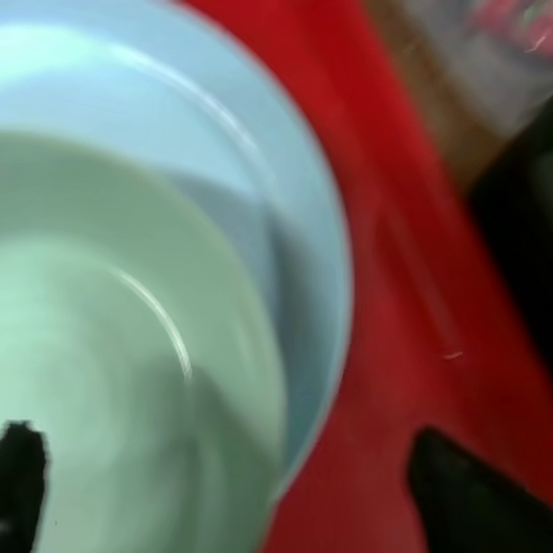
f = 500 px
sideways move to the red tray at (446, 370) (m; positive means left): -0.07
end effector tip to the pale round plate at (117, 74) distance (m): 0.12
fingers to the red tray forward along the gripper's pointing direction (m): 0.06
